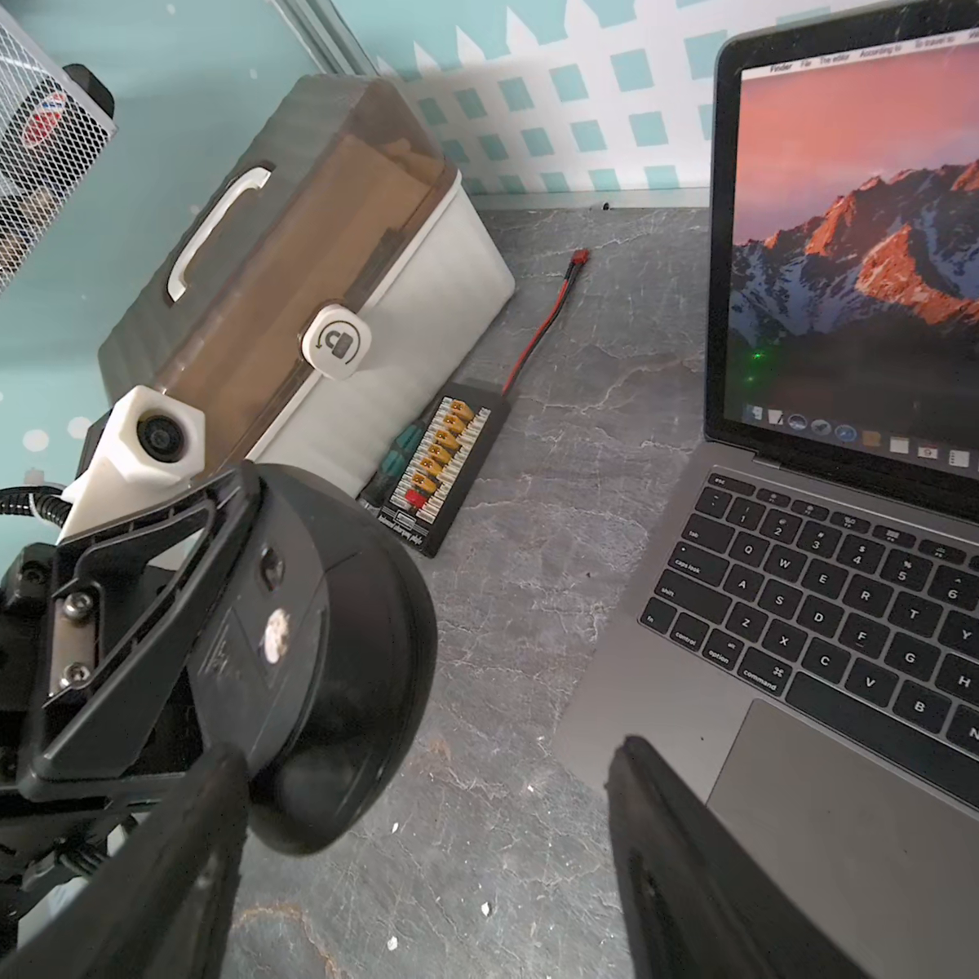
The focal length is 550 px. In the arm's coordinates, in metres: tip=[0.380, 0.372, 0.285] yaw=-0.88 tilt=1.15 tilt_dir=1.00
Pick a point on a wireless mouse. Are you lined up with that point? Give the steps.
Wireless mouse: pixel (327, 644)
Where the gripper would land if it went straight down: (719, 847)
Gap right in the picture ≈ -0.008 m
Gap up in the picture ≈ 0.020 m
Picture right, in the arm's axes = (cos(yaw), sin(yaw)) = (cos(-0.88), sin(-0.88)) = (0.637, -0.771)
Picture up, in the arm's axes = (-sin(yaw), cos(yaw)) = (0.771, 0.637)
Move = gap right * picture right + gap up * picture up = -0.008 * (0.637, -0.771) + 0.020 * (0.771, 0.637) = (0.010, 0.019) m
New position = tip + move = (0.380, 0.372) + (0.010, 0.019) = (0.390, 0.391) m
Distance to move = sqrt(0.010^2 + 0.019^2) = 0.021 m
Lined up (within 0.02 m)? 0.021 >= 0.02, so no
